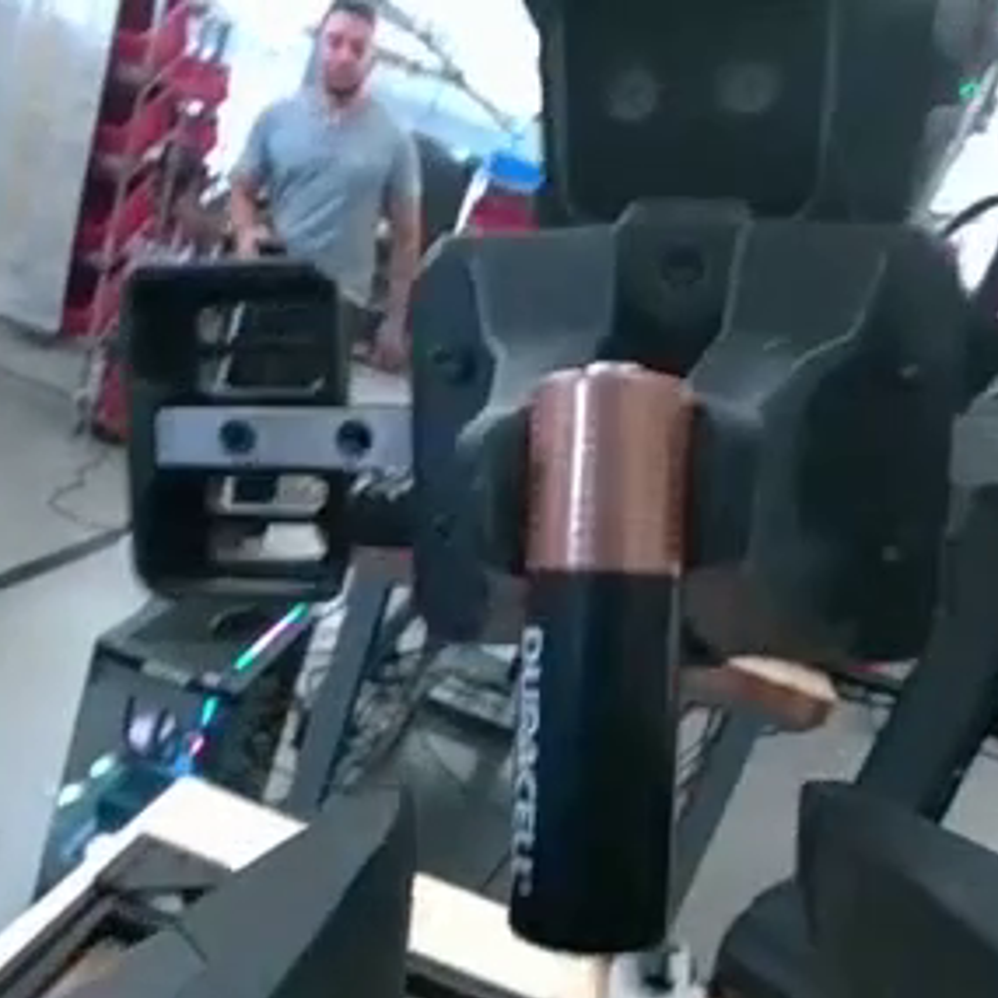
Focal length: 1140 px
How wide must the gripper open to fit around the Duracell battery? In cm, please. 1.4 centimeters
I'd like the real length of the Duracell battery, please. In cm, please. 5.2 centimeters
